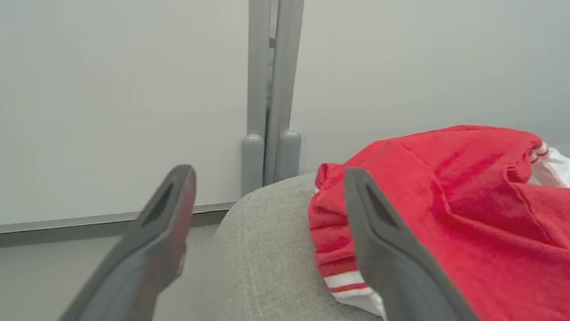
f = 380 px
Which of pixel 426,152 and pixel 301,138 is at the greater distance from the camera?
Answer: pixel 301,138
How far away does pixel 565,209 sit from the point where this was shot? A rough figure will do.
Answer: approx. 9 inches
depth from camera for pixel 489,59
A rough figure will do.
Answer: approx. 27 inches
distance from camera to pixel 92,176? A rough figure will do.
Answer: approx. 25 inches
